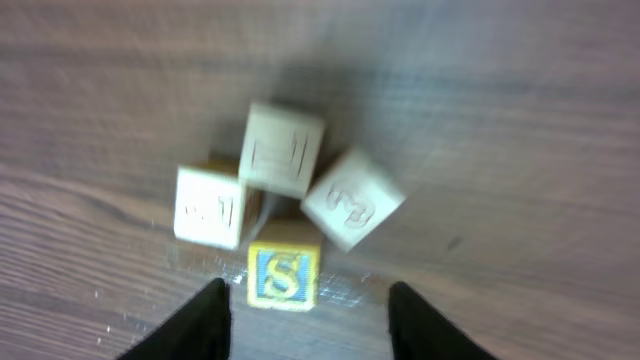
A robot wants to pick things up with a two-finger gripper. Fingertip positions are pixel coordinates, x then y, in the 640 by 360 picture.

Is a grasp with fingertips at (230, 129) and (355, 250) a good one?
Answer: Yes

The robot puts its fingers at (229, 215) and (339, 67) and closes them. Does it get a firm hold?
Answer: No

